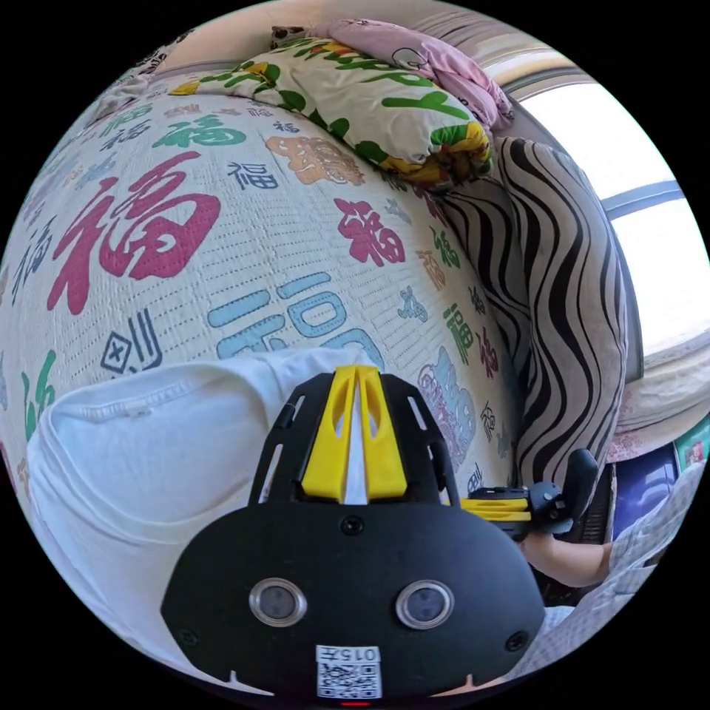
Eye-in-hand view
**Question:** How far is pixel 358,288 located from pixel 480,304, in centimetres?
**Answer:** Roughly 40 centimetres.

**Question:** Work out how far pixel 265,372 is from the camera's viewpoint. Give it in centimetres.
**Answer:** It's roughly 15 centimetres from the lens.

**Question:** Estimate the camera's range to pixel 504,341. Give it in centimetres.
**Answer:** It's about 52 centimetres away.

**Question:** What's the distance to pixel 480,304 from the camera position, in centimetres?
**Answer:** Approximately 47 centimetres.

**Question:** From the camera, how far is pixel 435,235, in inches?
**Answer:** About 16 inches.

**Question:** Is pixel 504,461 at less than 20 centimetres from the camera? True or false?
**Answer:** false

